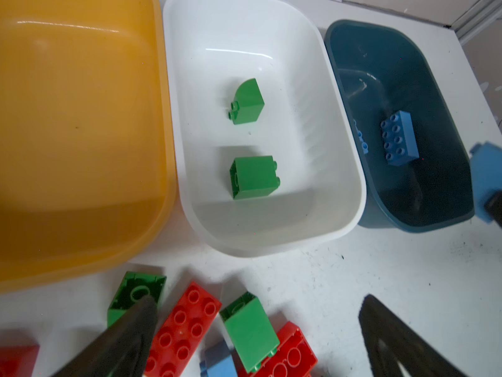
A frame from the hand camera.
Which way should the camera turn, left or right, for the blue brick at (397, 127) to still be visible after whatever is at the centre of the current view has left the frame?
right
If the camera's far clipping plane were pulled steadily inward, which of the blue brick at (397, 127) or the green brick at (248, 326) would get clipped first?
the blue brick
